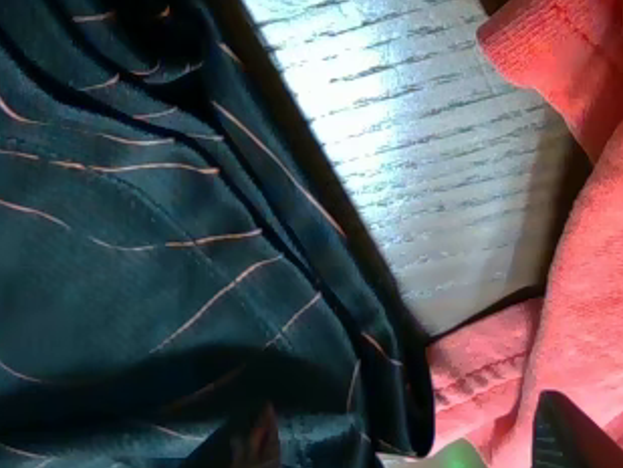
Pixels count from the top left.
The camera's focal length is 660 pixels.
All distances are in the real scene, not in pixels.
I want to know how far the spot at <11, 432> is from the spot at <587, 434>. About 15.6 centimeters.
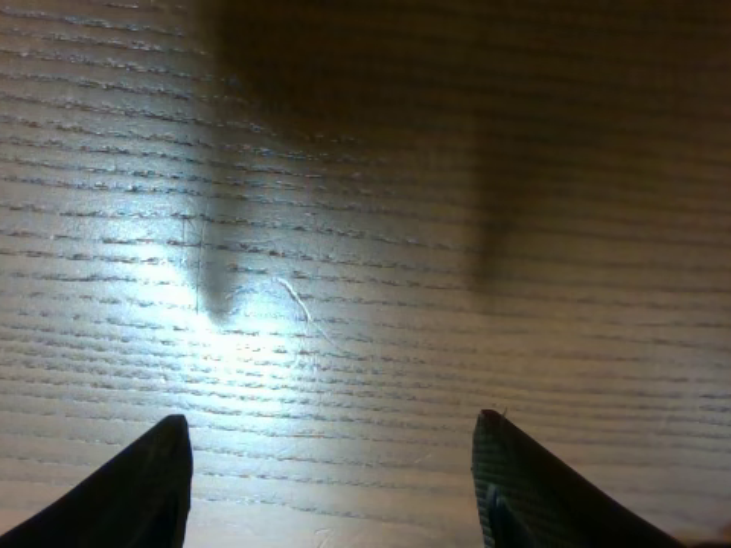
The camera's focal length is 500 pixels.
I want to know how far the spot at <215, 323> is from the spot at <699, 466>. About 14.8 centimeters.
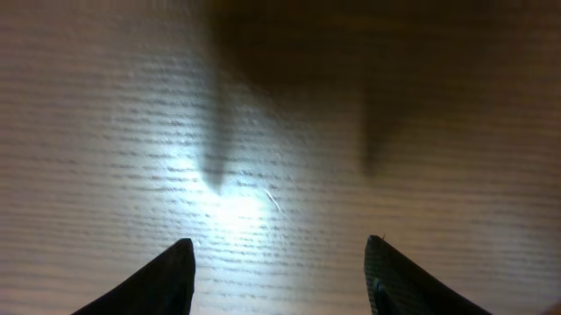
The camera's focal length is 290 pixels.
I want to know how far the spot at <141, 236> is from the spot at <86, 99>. About 6.1 centimeters.
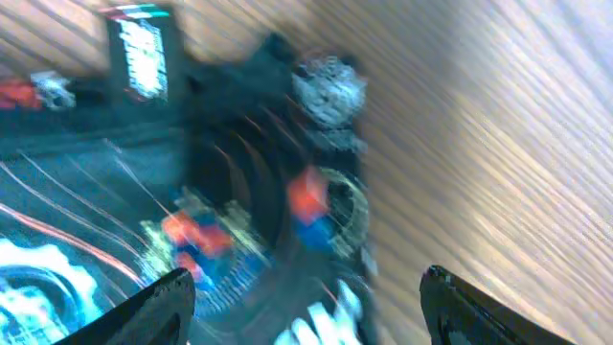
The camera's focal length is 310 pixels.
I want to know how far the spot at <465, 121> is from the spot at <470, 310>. About 12.9 centimeters.
